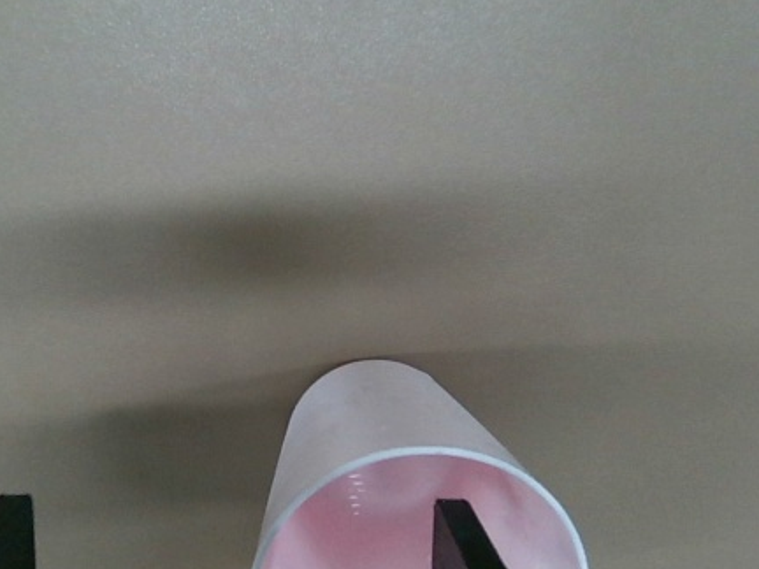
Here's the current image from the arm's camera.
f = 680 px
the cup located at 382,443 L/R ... right
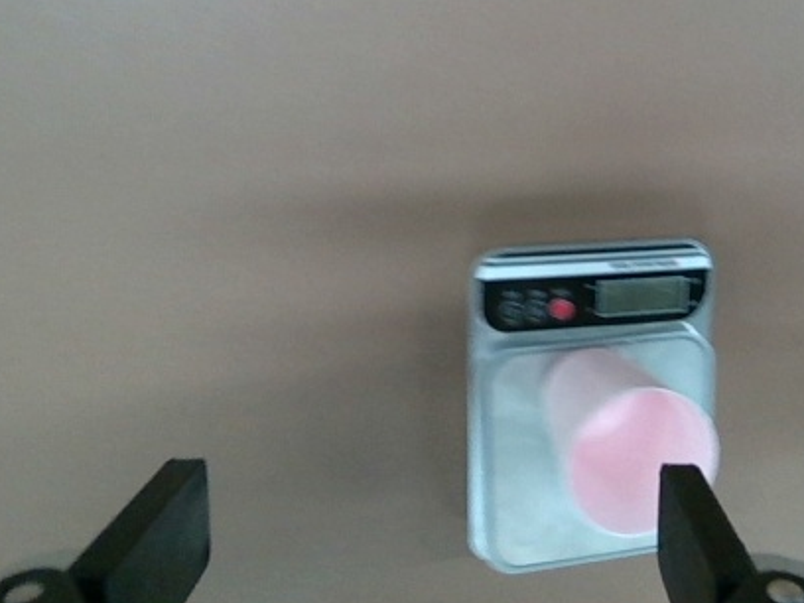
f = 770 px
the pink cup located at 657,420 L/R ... right
